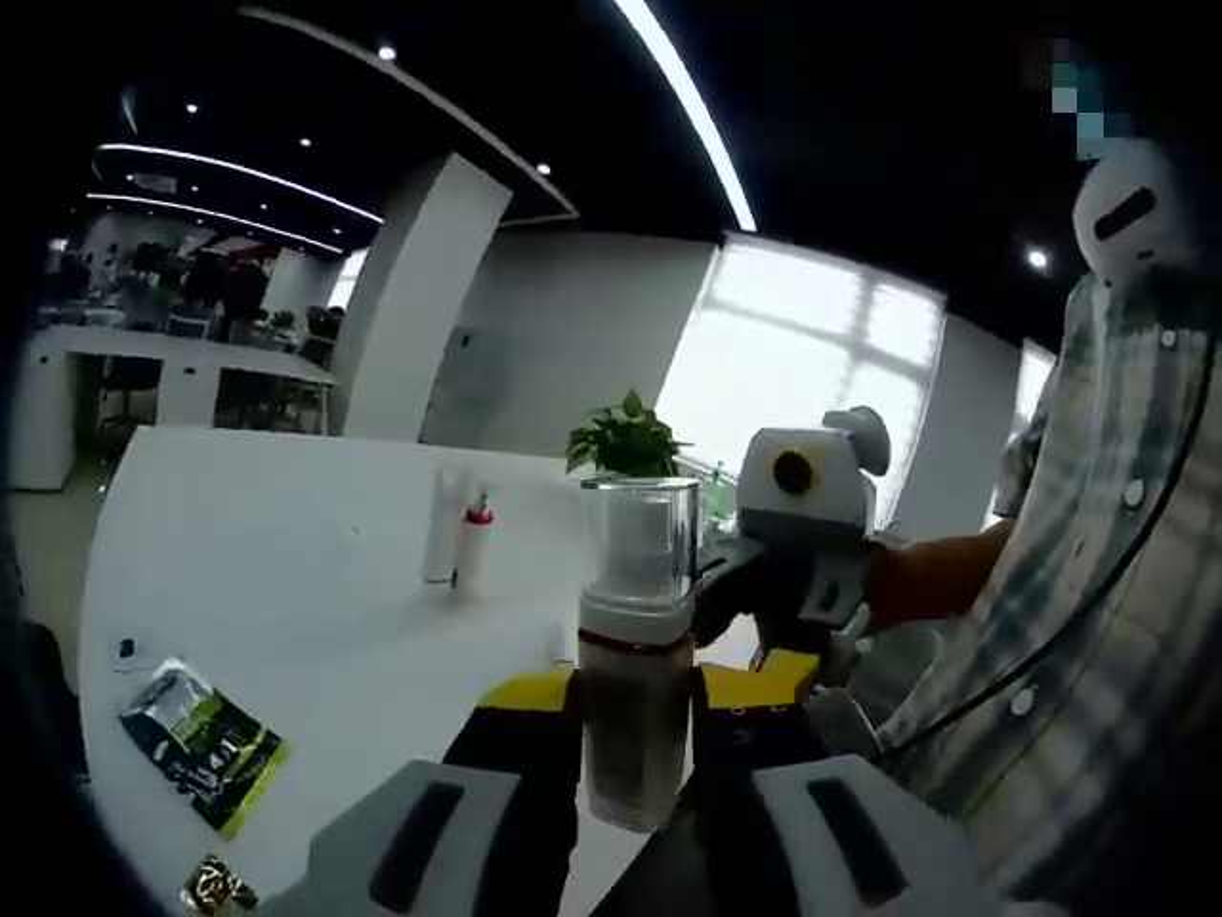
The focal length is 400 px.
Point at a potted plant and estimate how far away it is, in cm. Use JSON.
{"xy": [625, 440], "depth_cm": 123.3}
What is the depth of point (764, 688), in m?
0.09
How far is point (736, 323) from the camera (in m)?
2.59
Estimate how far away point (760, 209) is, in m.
2.31
